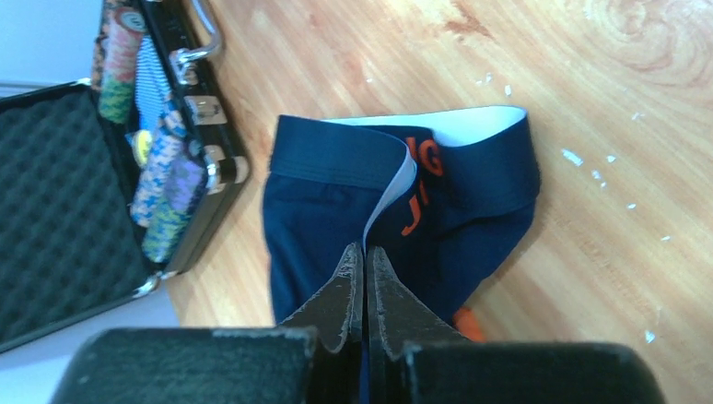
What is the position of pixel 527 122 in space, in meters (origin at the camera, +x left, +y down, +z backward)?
(-0.064, -0.030, -0.147)

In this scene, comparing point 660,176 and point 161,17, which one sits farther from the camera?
point 161,17

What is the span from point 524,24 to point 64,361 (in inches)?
21.50

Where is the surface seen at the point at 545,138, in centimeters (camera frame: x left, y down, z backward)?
(-7.6, -2.5, -15.6)

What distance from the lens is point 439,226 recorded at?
0.172m

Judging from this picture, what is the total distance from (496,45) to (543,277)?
0.326 ft

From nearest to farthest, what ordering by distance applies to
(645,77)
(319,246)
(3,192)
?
(645,77)
(319,246)
(3,192)

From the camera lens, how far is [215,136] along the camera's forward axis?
0.316 meters

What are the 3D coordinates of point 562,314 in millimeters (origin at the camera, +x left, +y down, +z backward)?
(-85, 46, -160)

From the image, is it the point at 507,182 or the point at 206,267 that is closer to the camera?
the point at 507,182

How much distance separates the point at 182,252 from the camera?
0.404 m

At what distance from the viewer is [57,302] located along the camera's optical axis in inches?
16.67

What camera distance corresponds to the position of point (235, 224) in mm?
366

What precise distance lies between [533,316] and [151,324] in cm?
49.7

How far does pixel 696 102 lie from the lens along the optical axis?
12.1 centimetres

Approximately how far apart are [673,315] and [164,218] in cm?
37.6

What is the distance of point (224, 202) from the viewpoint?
1.142 feet

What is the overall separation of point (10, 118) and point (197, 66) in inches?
13.22

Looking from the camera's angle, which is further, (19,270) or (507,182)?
(19,270)

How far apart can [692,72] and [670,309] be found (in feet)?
0.259

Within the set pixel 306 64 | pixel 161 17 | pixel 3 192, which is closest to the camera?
pixel 306 64

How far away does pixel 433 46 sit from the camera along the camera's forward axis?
0.189 meters

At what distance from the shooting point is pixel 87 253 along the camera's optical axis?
44.7 centimetres
